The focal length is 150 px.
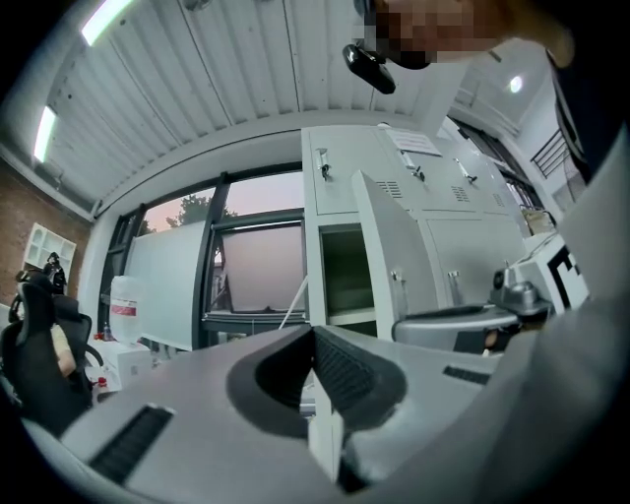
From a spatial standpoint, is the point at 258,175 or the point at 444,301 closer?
the point at 444,301

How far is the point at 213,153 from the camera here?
1203mm

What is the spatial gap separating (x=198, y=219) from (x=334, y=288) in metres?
1.581

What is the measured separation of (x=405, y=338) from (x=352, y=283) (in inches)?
20.31

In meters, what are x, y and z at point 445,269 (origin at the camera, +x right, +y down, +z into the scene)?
(0.320, 0.043, 0.291)

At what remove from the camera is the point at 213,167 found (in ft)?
4.407

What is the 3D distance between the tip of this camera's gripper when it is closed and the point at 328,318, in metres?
0.219

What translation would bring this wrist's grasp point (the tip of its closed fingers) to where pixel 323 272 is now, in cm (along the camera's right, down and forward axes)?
(1.2, -0.9, 20.7)

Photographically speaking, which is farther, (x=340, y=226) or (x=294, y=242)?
(x=294, y=242)

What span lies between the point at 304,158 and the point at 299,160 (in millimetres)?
1209

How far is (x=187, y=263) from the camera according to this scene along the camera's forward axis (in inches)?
45.18

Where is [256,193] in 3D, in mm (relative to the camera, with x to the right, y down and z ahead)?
(-588, -599, 1408)

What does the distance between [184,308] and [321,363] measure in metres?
1.516

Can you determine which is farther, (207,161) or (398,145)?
(207,161)

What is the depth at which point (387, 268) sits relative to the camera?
14.5 cm

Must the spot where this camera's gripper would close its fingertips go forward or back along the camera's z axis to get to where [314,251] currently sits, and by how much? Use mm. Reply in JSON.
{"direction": "forward", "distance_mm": 215}

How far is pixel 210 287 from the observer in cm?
105.0

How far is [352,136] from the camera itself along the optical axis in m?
0.466

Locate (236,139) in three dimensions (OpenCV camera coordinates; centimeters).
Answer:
(-76.6, -112.1, 116.9)

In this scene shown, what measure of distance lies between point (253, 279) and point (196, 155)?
4.912 feet

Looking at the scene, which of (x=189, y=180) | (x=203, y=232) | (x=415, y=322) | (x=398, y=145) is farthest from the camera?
(x=189, y=180)

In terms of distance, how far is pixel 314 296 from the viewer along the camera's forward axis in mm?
291

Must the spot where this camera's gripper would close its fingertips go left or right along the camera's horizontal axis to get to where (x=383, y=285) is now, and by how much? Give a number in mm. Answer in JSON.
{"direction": "right", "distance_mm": 63}

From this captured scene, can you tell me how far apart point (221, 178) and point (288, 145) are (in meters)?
0.814

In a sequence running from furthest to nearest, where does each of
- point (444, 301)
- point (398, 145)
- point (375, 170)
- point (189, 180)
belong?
point (189, 180) > point (398, 145) > point (375, 170) > point (444, 301)

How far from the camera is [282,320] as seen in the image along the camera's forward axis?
0.925 metres

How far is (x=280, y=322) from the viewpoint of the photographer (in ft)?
3.005
